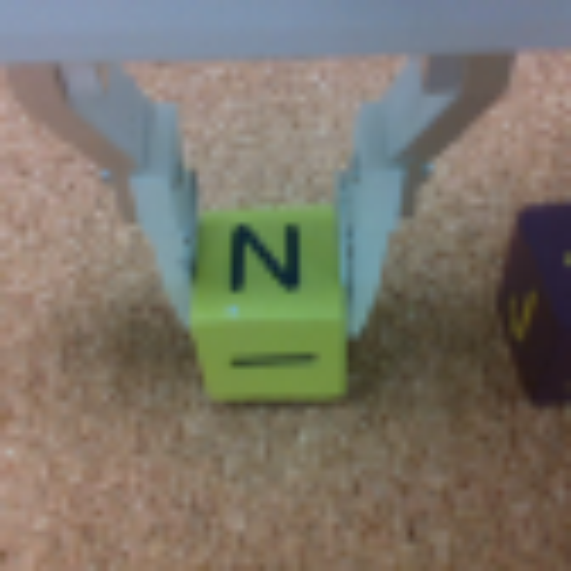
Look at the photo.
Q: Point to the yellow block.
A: (275, 302)
